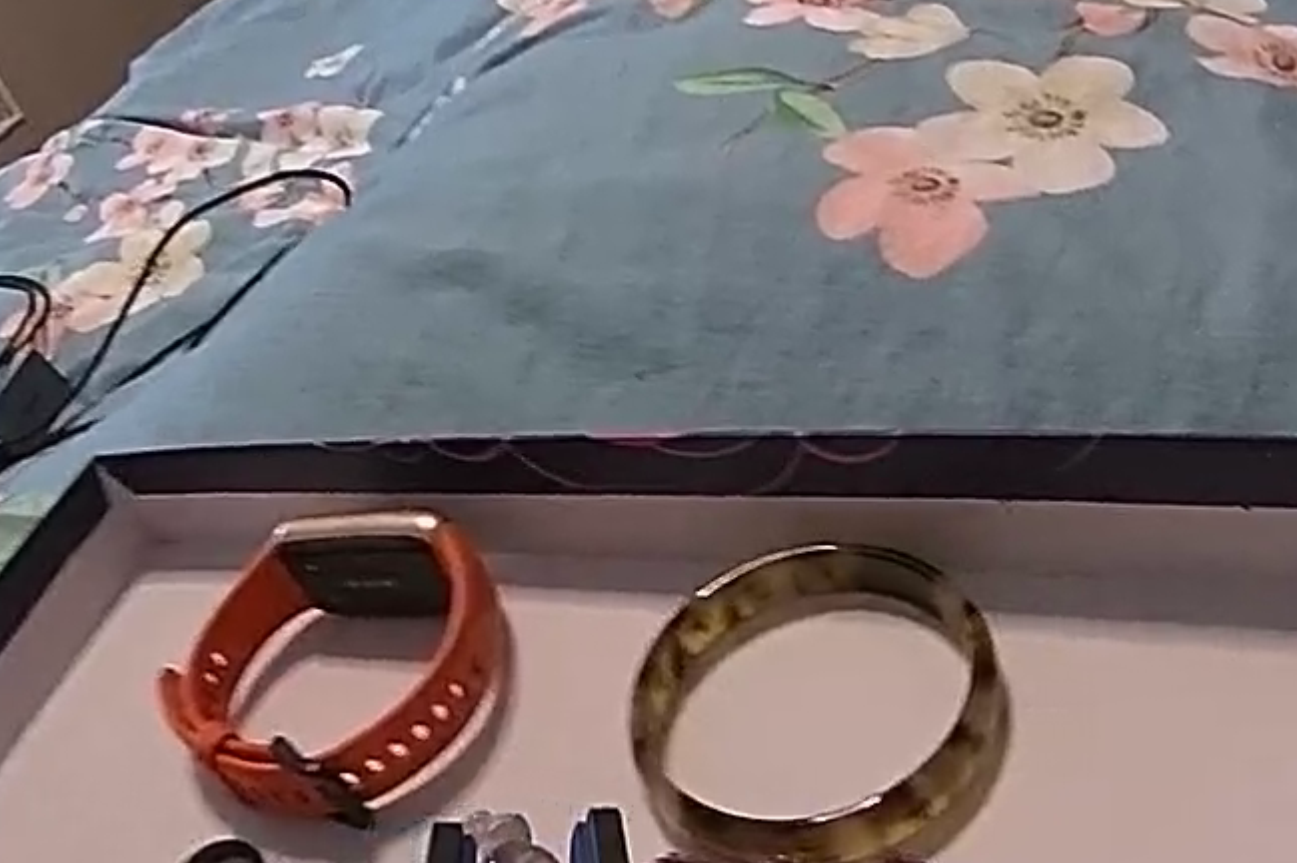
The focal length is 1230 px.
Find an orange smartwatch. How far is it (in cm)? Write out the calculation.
Pixel: (378, 558)
Endpoints: (237, 800), (455, 526)
Size in the image = √((455 − 237)² + (800 − 526)²) = 350 px
Real size ≈ 6.6 cm
Depth = focal length × real size ÷ size in the image = 1230 × 6.6 ÷ 350 = 23.2 cm
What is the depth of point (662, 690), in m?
0.209
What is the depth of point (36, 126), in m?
2.296
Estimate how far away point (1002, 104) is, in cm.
42.8
